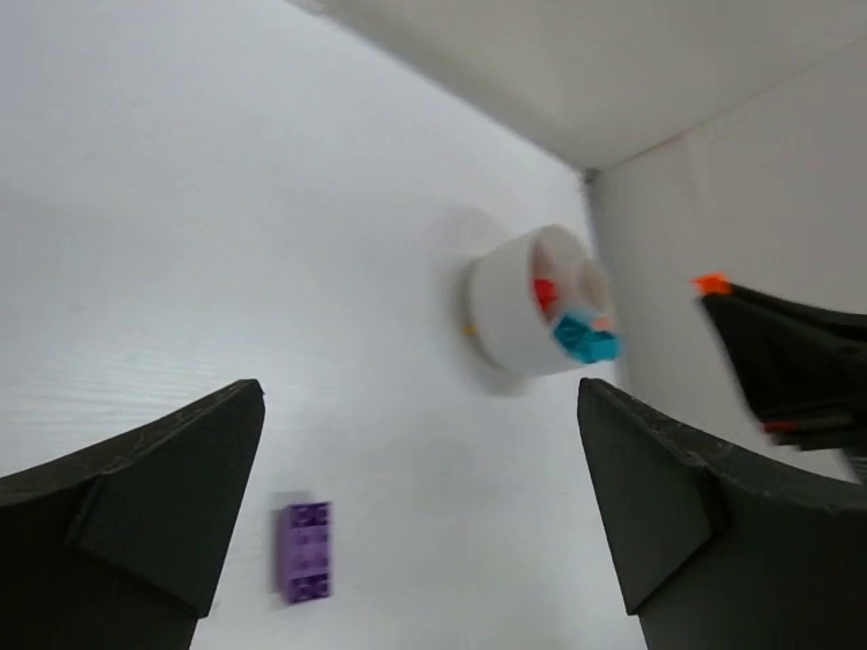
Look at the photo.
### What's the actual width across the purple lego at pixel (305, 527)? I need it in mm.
35 mm

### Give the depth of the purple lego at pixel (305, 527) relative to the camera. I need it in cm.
36.0 cm

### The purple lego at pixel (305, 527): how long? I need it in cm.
6.1 cm

